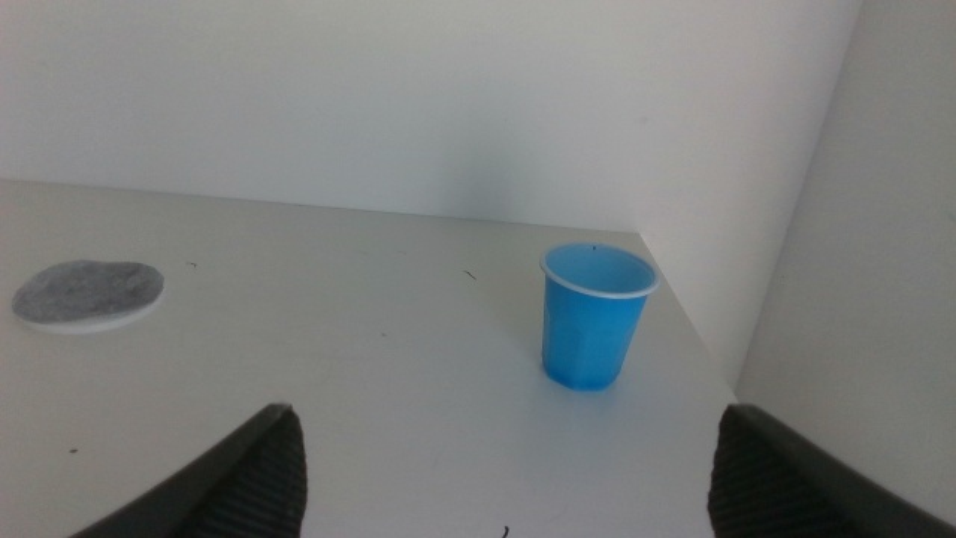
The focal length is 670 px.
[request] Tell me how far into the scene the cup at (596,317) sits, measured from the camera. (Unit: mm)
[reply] 383 mm
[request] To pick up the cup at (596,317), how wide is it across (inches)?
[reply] 2.2 in
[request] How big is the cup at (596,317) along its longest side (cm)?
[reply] 9.2 cm
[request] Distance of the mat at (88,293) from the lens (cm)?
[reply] 45.8 cm
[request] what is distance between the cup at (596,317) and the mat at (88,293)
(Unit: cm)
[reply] 33.8 cm
